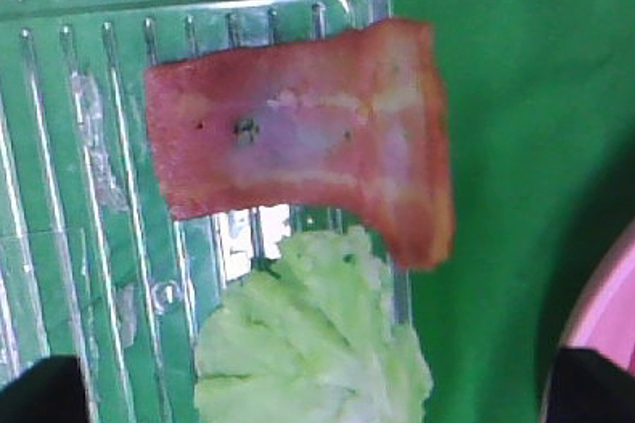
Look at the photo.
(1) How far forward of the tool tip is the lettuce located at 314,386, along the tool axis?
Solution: 8.0 centimetres
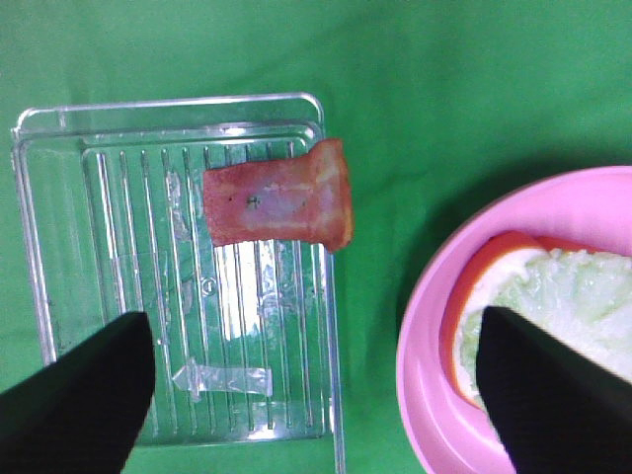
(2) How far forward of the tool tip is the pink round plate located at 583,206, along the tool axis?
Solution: 13.2 centimetres
